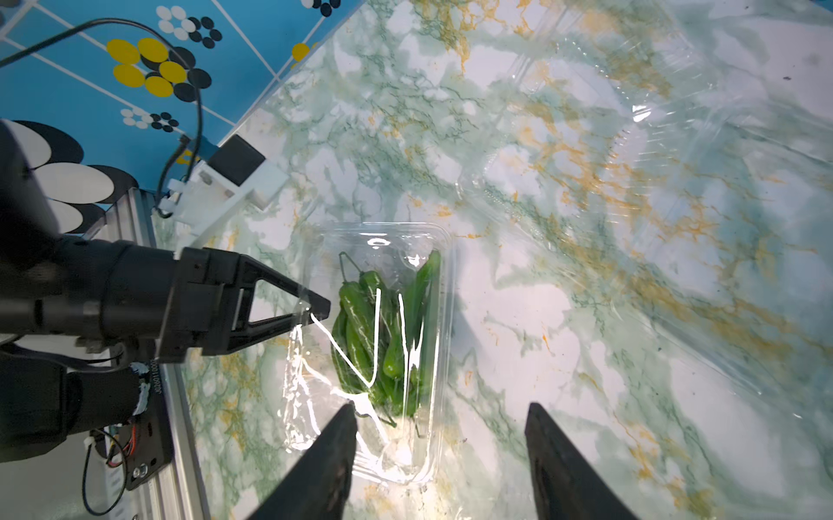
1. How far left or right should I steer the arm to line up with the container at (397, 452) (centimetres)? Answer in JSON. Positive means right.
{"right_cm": -2.9}
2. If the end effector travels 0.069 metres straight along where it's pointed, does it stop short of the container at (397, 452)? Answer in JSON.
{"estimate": true}
